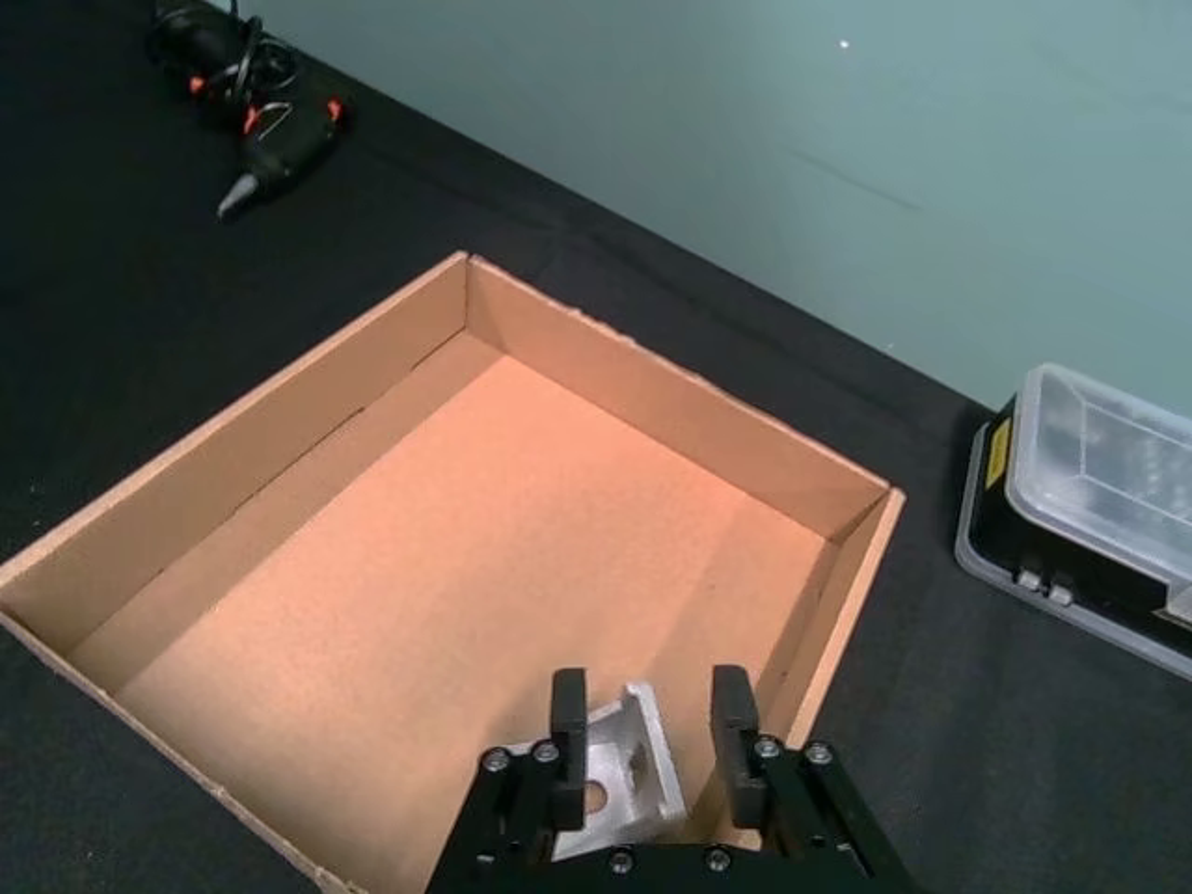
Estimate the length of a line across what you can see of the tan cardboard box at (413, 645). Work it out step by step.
True size ≈ 21.4 cm
Edges: (210, 788), (751, 409)
Size in the image = √((751 − 210)² + (788 − 409)²) = 661 px
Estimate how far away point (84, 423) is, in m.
0.266
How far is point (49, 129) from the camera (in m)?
0.373
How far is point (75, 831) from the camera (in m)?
0.189
